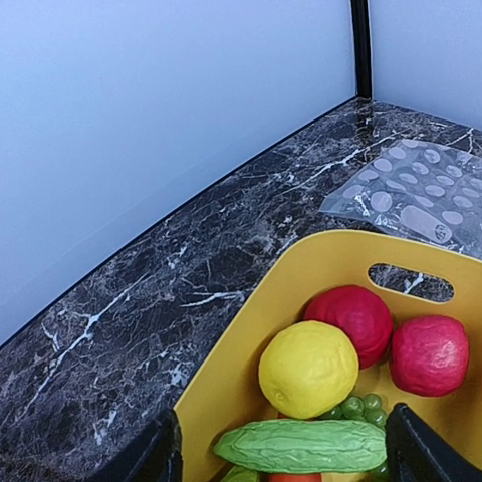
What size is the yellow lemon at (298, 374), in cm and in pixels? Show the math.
Actual size ≈ 7.5 cm
Edges: (266, 396), (350, 340)
Apparent size = √((350 - 266)² + (396 - 340)²) = 101 px
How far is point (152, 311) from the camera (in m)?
0.410
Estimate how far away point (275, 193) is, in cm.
54.5
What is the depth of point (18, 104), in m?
0.332
